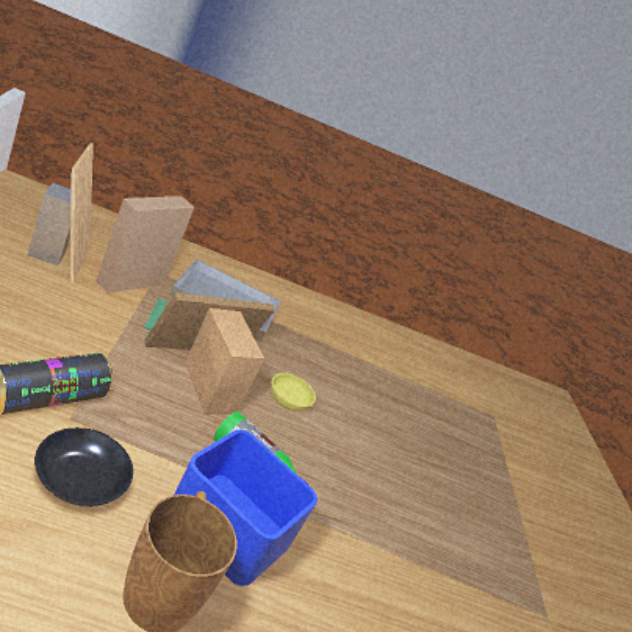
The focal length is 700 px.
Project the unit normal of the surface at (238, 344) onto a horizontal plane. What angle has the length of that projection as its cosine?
about 90 deg

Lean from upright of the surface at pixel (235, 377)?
about 0 deg

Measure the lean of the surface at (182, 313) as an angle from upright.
about 17 deg

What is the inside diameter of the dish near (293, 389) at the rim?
about 0.061 m

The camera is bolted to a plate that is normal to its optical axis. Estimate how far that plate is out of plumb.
about 28 deg

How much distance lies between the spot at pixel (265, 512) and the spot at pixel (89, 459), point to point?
about 0.203 m

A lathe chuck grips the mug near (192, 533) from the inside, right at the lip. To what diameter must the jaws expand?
about 0.079 m

